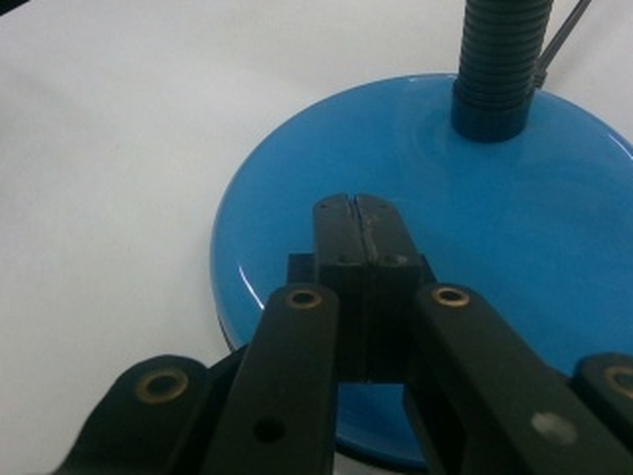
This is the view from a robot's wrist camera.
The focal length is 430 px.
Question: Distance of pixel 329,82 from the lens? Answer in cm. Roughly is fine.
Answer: about 21 centimetres

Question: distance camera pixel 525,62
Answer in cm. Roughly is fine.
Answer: about 12 centimetres

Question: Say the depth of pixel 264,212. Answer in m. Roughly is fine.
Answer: about 0.13 metres

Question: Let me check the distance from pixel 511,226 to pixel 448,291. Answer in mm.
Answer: about 55 millimetres

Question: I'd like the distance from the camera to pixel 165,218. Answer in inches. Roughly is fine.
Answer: about 7 inches

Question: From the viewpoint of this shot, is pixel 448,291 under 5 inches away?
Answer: yes

